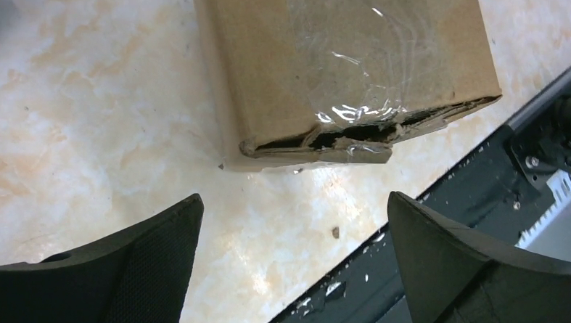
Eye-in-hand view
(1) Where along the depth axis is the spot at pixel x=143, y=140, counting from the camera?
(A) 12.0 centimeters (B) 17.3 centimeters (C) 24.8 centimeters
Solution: (C)
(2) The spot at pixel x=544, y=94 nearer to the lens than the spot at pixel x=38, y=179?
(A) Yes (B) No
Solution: (B)
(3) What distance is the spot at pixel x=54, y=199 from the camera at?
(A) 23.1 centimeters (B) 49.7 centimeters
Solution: (A)
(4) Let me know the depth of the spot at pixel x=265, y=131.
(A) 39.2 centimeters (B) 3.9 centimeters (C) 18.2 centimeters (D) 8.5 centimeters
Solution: (D)
